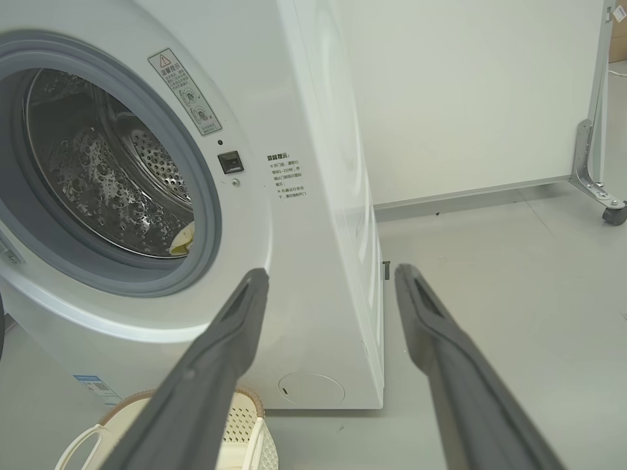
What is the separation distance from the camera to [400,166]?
92.1 centimetres

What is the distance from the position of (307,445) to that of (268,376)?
0.143 meters

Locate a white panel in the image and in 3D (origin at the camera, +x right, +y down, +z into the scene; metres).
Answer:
(471, 98), at (0.405, -0.350, 0.800)

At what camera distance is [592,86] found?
752 mm

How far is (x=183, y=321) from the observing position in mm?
502

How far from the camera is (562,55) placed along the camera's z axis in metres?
0.723

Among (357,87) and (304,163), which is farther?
(357,87)

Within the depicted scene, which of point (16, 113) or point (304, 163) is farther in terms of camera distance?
point (16, 113)

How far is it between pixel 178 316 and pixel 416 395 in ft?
1.363

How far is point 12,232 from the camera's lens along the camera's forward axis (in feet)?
1.491

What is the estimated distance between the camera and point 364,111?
0.849 m

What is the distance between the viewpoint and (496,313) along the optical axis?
0.652 meters

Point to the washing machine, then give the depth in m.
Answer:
(320, 195), 0.322 m

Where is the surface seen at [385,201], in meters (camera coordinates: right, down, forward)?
(0.222, -0.102, 0.985)

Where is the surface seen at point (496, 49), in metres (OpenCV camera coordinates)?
(0.436, -0.443, 0.736)

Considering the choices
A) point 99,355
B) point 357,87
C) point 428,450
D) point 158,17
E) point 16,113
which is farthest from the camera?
point 357,87

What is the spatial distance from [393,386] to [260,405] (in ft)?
0.833

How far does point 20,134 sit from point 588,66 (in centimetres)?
113.8

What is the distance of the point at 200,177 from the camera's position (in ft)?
1.155

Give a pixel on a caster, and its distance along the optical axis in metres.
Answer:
(615, 215), 0.755 metres
